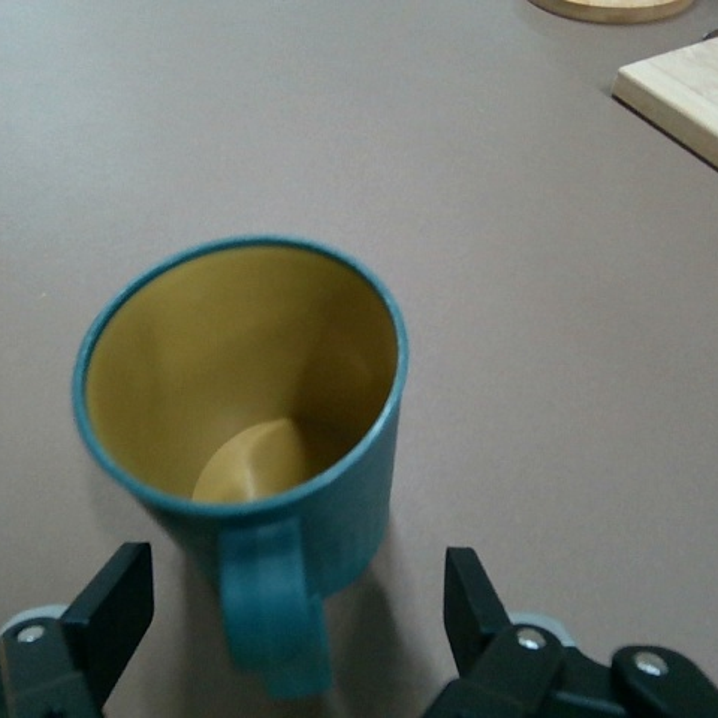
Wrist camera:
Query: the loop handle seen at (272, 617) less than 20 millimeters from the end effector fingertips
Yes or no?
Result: No
